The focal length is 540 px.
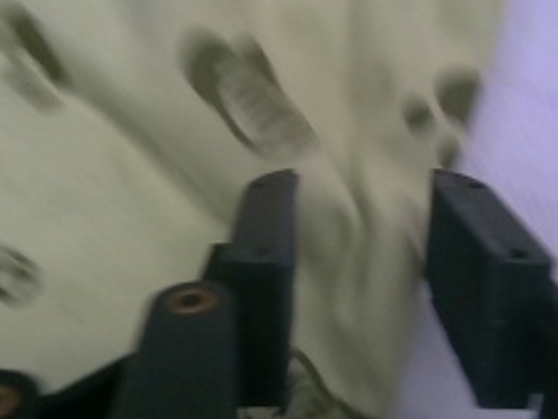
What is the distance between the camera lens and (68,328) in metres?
0.110

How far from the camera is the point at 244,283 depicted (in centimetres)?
7.4

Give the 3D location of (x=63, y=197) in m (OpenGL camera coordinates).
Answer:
(-0.048, 0.003, -0.124)

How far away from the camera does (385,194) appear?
112 mm

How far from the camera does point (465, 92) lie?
117mm

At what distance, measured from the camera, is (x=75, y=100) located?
5.29 inches

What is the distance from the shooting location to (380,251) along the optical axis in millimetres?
106

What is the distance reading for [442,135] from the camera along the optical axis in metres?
0.115

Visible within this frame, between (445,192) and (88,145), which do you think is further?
(88,145)

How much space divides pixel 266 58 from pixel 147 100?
30mm

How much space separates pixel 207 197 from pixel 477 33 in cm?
7.5

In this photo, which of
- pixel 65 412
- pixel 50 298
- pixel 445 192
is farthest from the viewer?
pixel 50 298

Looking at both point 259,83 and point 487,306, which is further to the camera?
point 259,83

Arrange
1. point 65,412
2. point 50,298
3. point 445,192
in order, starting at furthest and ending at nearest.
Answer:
point 50,298
point 445,192
point 65,412

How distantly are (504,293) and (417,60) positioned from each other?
2.69 inches

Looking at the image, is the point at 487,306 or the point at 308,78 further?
the point at 308,78

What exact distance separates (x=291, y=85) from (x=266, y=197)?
43 mm

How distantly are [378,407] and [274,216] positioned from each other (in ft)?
0.138

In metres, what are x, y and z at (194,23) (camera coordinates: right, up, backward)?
(-0.021, 0.047, -0.134)

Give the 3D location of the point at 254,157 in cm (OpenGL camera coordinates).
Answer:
(-0.5, 1.2, -12.2)

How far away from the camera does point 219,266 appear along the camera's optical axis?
0.075 meters

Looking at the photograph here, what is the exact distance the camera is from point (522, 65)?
0.449ft

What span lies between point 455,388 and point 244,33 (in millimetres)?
95
